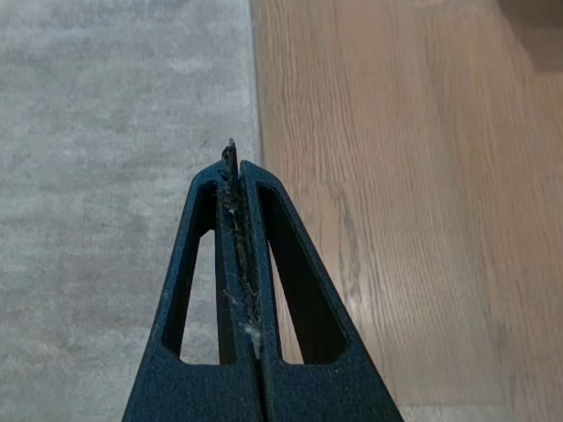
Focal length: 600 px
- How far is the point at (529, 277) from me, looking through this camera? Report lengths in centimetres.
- About 82.3 centimetres
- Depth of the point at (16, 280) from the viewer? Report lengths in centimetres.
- About 73.6 centimetres
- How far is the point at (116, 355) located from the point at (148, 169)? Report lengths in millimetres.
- About 267 millimetres
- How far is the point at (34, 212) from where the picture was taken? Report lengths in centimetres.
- About 77.9 centimetres
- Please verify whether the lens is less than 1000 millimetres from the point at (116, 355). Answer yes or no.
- Yes
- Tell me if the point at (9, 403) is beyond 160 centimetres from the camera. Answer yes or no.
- No
